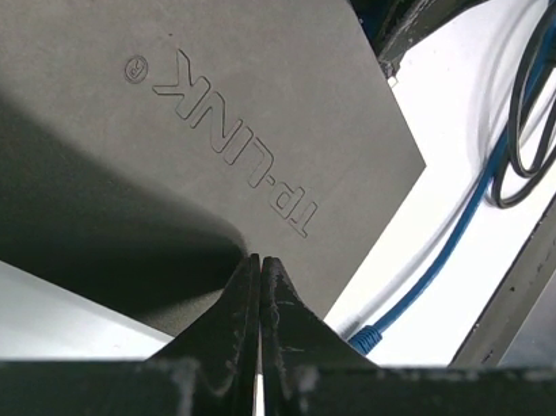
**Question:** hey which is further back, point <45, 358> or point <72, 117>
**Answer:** point <45, 358>

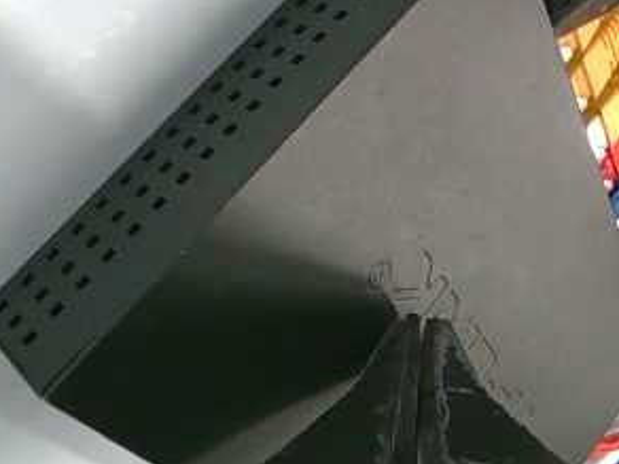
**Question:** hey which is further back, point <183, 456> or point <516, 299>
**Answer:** point <516, 299>

